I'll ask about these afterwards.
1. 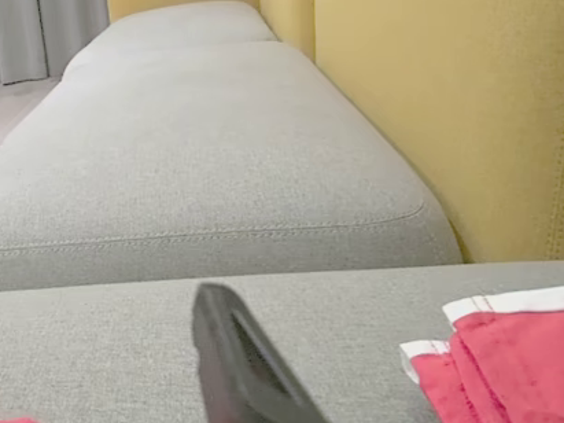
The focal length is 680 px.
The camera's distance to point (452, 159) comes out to 77.3 cm.
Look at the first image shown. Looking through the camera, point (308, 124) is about 90.4 cm away.
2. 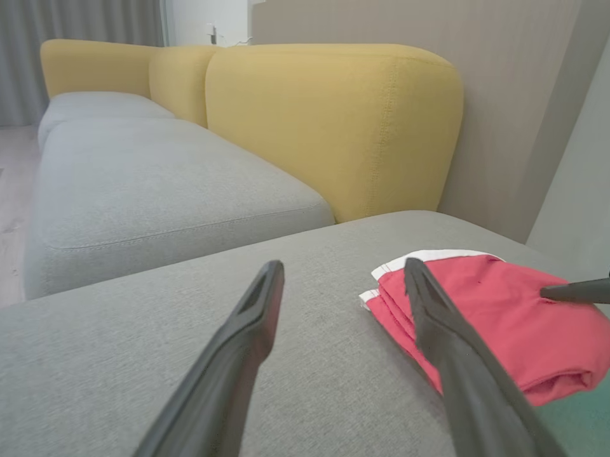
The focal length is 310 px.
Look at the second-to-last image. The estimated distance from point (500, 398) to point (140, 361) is 17.1 cm.
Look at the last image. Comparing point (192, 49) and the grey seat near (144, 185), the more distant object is point (192, 49).
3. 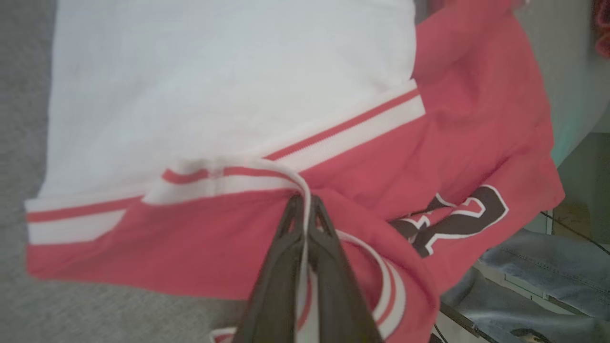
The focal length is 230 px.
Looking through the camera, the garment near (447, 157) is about 15.3 cm away.
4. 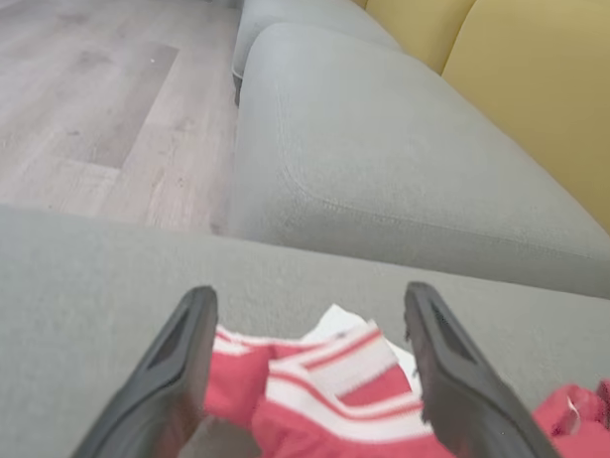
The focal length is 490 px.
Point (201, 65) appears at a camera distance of 212.7 cm.
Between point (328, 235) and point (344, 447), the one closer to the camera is point (344, 447).
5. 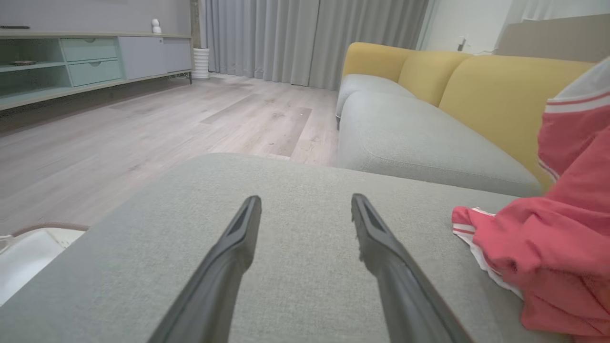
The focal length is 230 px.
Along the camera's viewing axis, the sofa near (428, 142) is 72.4 cm out.
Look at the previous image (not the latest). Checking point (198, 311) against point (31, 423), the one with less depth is point (198, 311).
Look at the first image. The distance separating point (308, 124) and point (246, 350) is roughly 81.8 cm.
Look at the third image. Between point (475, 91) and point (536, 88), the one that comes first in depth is point (475, 91).
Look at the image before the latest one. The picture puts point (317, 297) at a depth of 36.1 cm.
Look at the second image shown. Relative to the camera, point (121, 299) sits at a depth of 32.3 cm.
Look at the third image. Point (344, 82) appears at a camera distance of 12.3 cm.
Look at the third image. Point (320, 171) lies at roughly 12.2 cm from the camera.
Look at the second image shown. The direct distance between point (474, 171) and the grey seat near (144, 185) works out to 77.5 cm.
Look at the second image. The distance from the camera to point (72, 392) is 22.0 cm.
